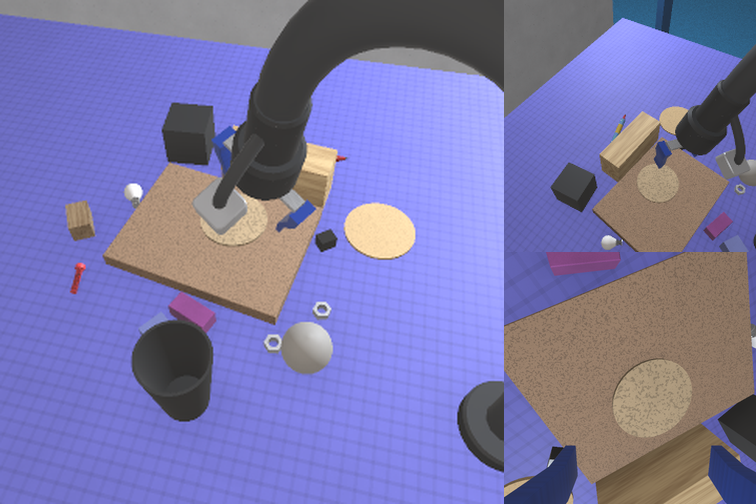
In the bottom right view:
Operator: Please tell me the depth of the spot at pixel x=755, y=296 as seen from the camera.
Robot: 19.4 cm
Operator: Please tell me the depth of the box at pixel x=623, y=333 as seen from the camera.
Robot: 14.1 cm
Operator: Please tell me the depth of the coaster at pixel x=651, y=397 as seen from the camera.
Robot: 16.5 cm
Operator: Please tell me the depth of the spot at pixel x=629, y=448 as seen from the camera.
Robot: 18.3 cm
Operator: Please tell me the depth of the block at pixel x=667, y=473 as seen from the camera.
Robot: 17.0 cm
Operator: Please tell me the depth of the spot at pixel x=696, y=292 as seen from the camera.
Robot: 14.9 cm
